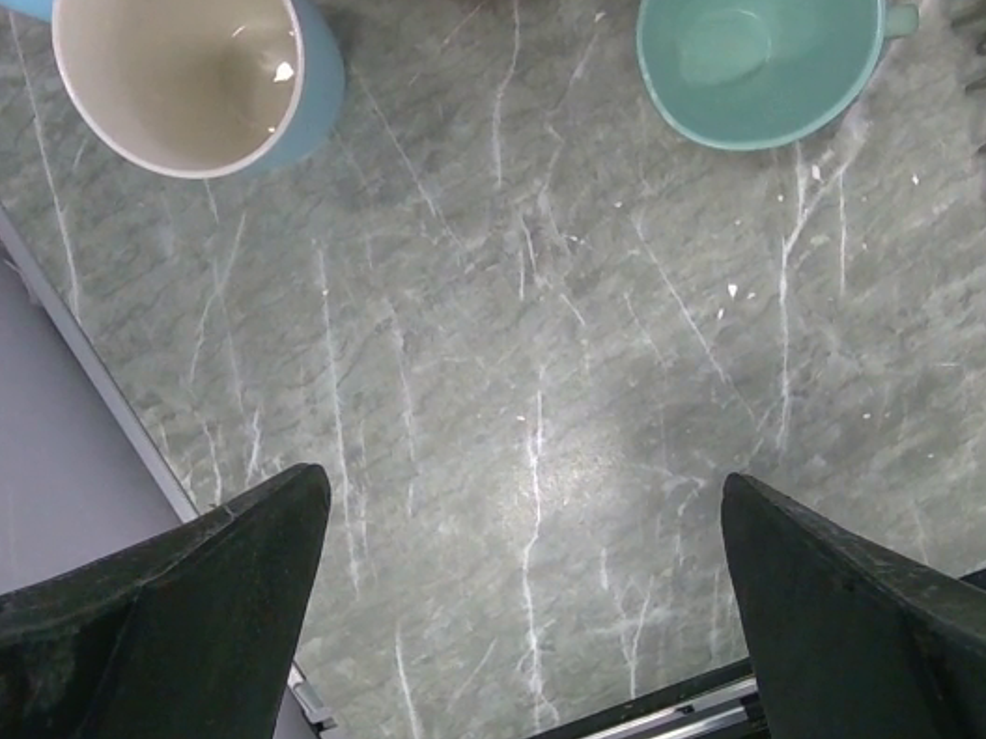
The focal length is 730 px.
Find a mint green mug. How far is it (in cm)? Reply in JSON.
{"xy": [764, 32], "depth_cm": 32.7}
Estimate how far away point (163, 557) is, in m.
0.093
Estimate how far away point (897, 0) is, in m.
0.328
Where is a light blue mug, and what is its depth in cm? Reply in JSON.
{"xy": [200, 64], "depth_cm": 32.7}
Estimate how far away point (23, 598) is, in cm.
8.1
